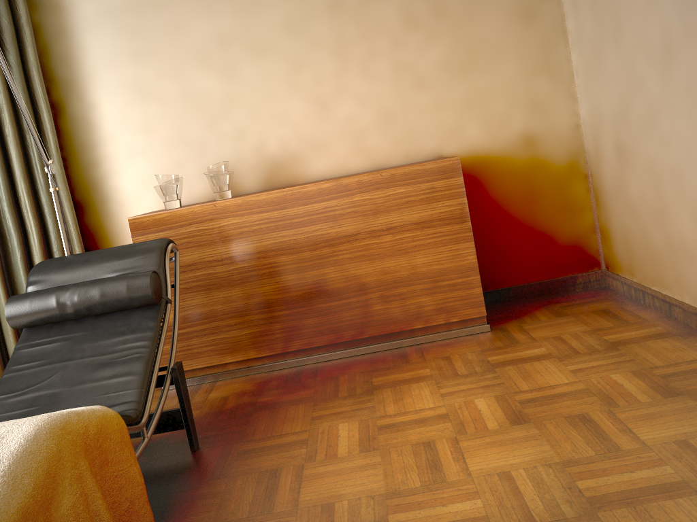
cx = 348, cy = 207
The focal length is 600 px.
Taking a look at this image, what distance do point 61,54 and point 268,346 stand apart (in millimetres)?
1989

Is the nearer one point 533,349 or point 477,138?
point 533,349

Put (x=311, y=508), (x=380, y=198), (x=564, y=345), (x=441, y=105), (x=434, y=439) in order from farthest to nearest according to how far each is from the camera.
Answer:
1. (x=441, y=105)
2. (x=380, y=198)
3. (x=564, y=345)
4. (x=434, y=439)
5. (x=311, y=508)

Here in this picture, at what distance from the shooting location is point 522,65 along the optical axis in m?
3.36

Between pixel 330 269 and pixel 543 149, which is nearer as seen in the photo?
pixel 330 269

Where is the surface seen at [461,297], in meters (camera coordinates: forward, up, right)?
(3.01, -0.45, 0.57)

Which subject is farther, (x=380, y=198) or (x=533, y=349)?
(x=380, y=198)

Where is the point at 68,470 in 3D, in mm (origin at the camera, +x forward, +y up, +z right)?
(1372, -601, -639)

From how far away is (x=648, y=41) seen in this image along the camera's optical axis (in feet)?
8.32

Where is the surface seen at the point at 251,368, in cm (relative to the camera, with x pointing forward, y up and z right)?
(305, -82, -49)

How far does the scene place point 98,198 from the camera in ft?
11.2

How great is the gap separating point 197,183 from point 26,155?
87 cm

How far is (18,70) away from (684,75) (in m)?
3.08

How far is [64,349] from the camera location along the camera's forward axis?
220cm

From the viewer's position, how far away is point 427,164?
2.96 m

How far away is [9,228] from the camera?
2992 mm

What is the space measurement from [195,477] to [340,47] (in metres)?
2.28

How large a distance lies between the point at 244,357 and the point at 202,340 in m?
0.23

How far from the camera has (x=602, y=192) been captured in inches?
129

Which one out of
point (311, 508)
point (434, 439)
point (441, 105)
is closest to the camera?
point (311, 508)

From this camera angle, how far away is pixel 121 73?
3357 mm

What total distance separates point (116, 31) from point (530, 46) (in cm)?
230

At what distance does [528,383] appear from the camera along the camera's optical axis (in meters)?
2.34
